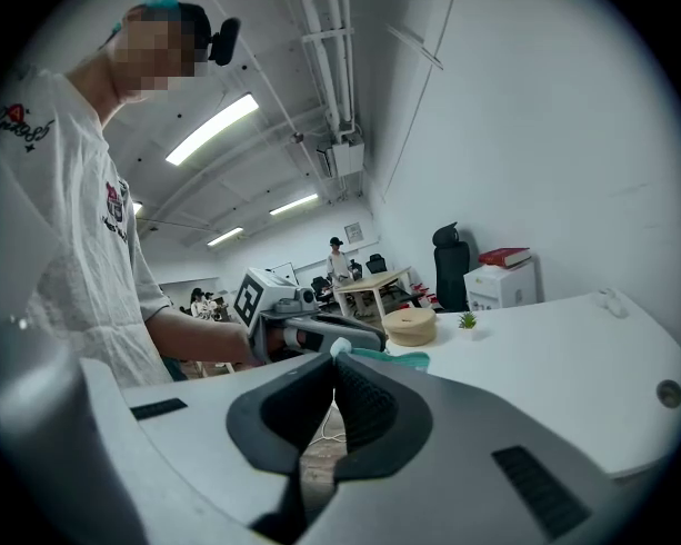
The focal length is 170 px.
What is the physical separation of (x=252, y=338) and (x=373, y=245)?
213.33 inches

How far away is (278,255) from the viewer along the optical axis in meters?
5.535

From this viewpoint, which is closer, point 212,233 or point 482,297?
point 482,297

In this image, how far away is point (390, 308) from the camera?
3.324 metres

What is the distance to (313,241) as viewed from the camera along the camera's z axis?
547.0cm

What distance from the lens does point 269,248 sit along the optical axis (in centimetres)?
552.3

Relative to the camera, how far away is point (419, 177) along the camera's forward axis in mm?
1602

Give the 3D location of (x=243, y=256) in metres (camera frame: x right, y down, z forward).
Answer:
(-3.559, -0.585, 5.608)

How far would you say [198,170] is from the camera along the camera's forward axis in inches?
88.74

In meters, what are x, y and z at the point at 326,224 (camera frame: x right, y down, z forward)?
(-0.478, -1.608, 5.400)

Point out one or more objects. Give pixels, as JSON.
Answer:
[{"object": "teal pouch", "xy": [397, 358]}]

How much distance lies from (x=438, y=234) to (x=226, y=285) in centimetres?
696.4

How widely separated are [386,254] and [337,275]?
2.289 metres

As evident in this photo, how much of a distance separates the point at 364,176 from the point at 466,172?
3643 millimetres

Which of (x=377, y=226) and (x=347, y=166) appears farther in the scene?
(x=377, y=226)

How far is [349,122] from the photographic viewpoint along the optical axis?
70.53 inches

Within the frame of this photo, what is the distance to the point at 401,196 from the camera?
7.588 feet

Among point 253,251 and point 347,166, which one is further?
point 253,251
